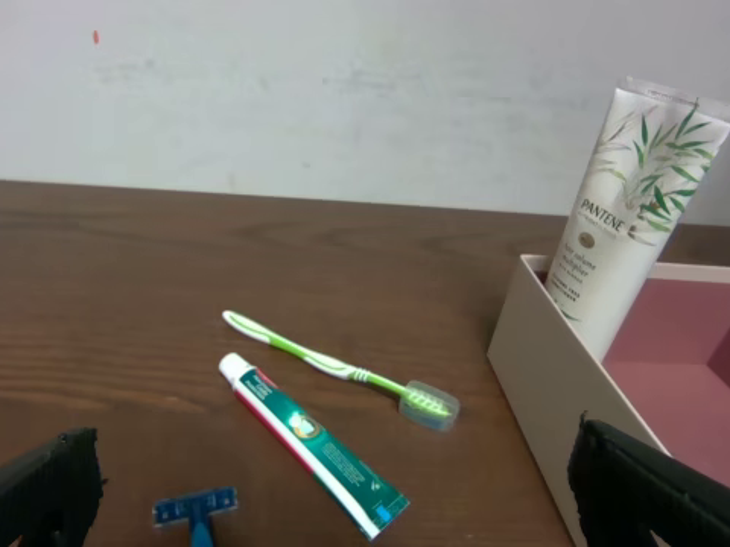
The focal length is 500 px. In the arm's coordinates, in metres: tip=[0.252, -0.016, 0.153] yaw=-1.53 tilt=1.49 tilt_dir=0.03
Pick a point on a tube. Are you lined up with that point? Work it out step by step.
Tube: at (665, 126)
Where the gripper would land if lowered vertically: below the picture
Gap right in the picture ≈ 0.168 m
Gap up in the picture ≈ 0.182 m
Picture right, in the arm's axes = (cos(yaw), sin(yaw)) = (cos(-1.53), sin(-1.53)) = (0.041, -0.999)
Picture up, in the arm's axes = (-sin(yaw), cos(yaw)) = (0.999, 0.041)
Move = gap right · picture right + gap up · picture up = 0.168 · (0.041, -0.999) + 0.182 · (0.999, 0.041) = (0.189, -0.160) m
Target = tip + move = (0.252, -0.016) + (0.189, -0.160) = (0.441, -0.176) m
Length of the move = √(0.189² + (-0.160)²) = 0.248 m
Lined up (within 0.02 m)? 0.248 ≥ 0.02, so no
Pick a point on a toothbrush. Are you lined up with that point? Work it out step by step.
Toothbrush: at (429, 404)
Where the gripper would land if lowered vertically: below the picture
Gap right in the picture ≈ 0.087 m
Gap up in the picture ≈ 0.164 m
Picture right, in the arm's axes = (cos(yaw), sin(yaw)) = (cos(-1.53), sin(-1.53)) = (0.041, -0.999)
Picture up, in the arm's axes = (-sin(yaw), cos(yaw)) = (0.999, 0.041)
Move = gap right · picture right + gap up · picture up = 0.087 · (0.041, -0.999) + 0.164 · (0.999, 0.041) = (0.167, -0.080) m
Target = tip + move = (0.252, -0.016) + (0.167, -0.080) = (0.419, -0.096) m
Length of the move = √(0.167² + (-0.080)²) = 0.185 m
Lined up (within 0.02 m)? 0.185 ≥ 0.02, so no
